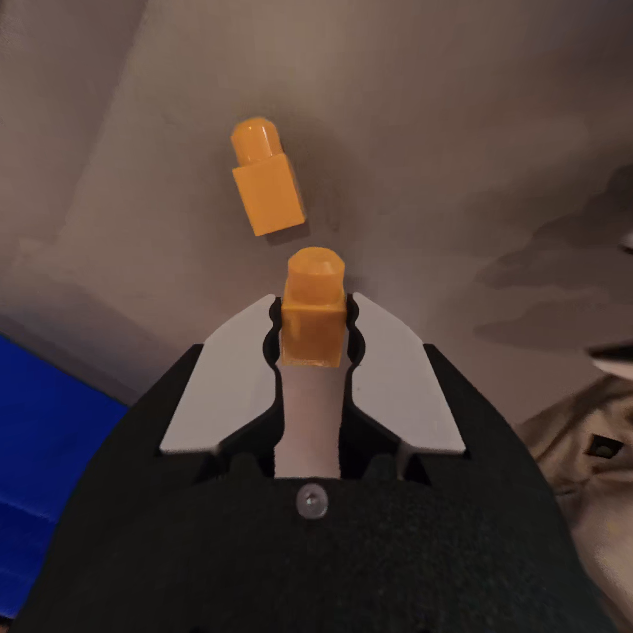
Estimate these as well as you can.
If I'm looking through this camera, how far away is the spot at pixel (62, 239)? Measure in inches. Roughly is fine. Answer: Around 8 inches.
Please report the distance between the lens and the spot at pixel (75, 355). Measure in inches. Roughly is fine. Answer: Looks like 10 inches.
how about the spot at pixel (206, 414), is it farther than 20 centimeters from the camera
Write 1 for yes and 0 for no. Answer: 0
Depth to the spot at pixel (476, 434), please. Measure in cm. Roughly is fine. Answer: The spot at pixel (476, 434) sits about 6 centimeters away.
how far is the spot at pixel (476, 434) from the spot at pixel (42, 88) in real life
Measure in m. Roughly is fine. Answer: It comes to 0.28 meters.
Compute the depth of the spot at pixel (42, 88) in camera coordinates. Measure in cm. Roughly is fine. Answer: The camera is 16 centimeters from the spot at pixel (42, 88).
